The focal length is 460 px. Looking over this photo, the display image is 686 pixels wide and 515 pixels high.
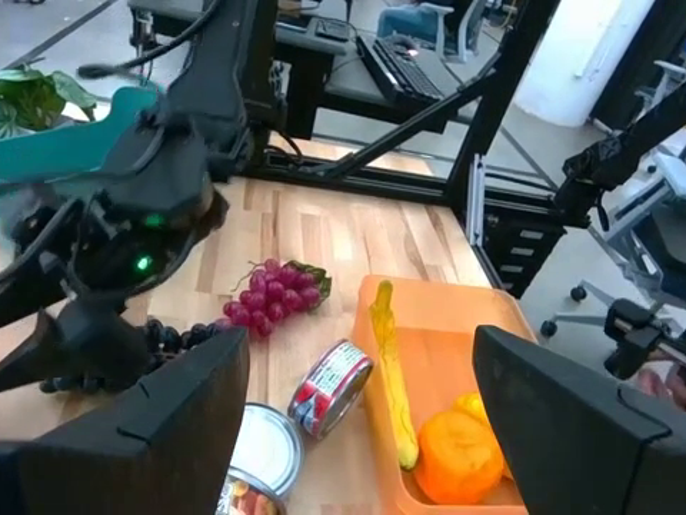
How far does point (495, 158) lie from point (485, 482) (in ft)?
11.00

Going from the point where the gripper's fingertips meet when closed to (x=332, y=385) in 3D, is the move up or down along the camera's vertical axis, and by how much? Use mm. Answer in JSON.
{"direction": "down", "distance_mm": 84}

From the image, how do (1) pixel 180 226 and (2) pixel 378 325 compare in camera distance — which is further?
(2) pixel 378 325

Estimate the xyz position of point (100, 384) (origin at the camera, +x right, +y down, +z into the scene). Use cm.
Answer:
(-21.1, 11.0, 39.1)

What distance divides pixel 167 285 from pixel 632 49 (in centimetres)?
503.6

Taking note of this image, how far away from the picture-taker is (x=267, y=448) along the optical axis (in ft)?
1.19

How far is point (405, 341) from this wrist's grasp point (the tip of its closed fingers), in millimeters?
447

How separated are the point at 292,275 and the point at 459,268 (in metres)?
0.29

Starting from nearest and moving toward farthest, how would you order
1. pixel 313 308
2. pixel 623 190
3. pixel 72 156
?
pixel 313 308
pixel 72 156
pixel 623 190

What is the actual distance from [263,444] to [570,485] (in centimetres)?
32.9

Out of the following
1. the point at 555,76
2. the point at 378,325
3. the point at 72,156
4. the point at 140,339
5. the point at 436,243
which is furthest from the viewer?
the point at 555,76

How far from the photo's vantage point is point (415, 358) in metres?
0.53

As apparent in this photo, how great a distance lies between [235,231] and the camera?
24.97 inches

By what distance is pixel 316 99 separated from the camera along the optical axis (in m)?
1.03

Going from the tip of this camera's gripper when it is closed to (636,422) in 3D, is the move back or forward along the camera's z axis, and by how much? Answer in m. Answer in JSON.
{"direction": "back", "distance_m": 0.046}

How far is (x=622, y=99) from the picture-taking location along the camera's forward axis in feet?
14.74

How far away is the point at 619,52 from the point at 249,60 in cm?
469.7

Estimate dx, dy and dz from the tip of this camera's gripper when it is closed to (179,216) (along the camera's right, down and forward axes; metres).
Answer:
(-0.111, -0.046, 0.184)

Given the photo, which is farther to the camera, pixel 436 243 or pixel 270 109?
pixel 436 243

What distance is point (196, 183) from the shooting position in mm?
289

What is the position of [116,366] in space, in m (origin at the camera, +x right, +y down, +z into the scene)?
(-0.150, 0.072, 0.297)

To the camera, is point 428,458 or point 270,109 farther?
point 270,109

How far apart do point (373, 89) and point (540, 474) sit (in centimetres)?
107.3

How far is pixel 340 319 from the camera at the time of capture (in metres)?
0.55

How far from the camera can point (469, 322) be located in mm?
569

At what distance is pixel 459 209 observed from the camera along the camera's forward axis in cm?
83.1

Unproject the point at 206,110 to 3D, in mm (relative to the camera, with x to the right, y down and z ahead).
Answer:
(-111, -119, 371)
